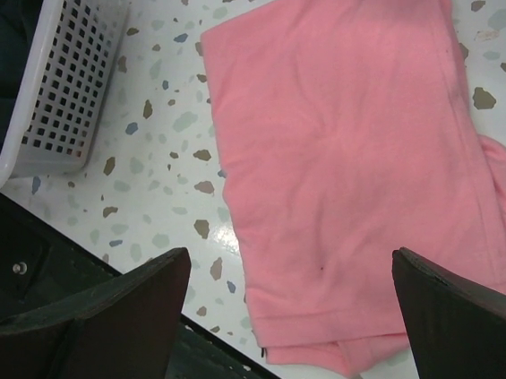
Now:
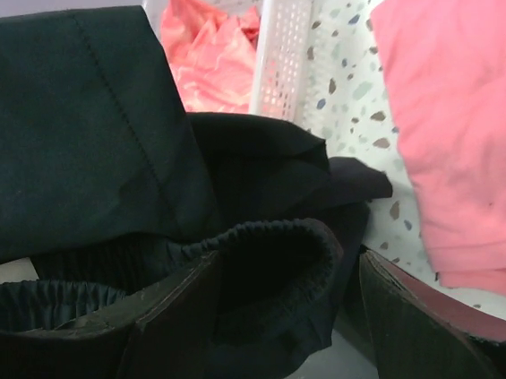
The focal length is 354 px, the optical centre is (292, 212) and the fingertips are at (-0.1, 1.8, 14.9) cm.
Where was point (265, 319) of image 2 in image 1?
out of view
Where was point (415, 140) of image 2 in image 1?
[245, 188]
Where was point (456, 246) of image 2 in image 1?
[284, 316]
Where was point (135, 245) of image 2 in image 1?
out of view
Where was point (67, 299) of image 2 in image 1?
out of view
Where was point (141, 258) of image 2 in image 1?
out of view
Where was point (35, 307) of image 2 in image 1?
out of view
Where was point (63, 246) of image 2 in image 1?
out of view
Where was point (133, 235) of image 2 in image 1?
out of view
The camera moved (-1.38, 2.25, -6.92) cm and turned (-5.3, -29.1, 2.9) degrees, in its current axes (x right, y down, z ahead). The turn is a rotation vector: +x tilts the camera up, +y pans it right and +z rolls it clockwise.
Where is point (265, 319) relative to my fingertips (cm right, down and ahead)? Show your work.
Same point in image 1: out of view, so can't triangulate
Depth by eye ≈ 14.8 cm
Right of the camera = (x - centre x) * depth / focal length = (265 - 292) * 14.8 / 354 = -1.1 cm
Down from the camera = (y - centre y) * depth / focal length = (319 - 212) * 14.8 / 354 = 4.5 cm
From the fingertips = (right, down, depth) - fingertips = (-1.1, 4.5, 14.8) - (-0.1, 1.8, 14.9) = (-1.0, 2.7, -0.1) cm
Would the fingertips close on that exact spot? maybe
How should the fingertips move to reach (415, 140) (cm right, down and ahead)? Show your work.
Same point in image 1: (245, 188)
Lens distortion: small, but the parallax is too slight for a reliable depth
Depth by eye ≈ 34.9 cm
Right of the camera ≈ 12.3 cm
Down from the camera ≈ -7.2 cm
From the fingertips = (right, down, depth) - fingertips = (12.3, -7.2, 34.9) - (-0.1, 1.8, 14.9) = (12.4, -9.0, 20.0) cm
Would the fingertips close on that exact spot? no
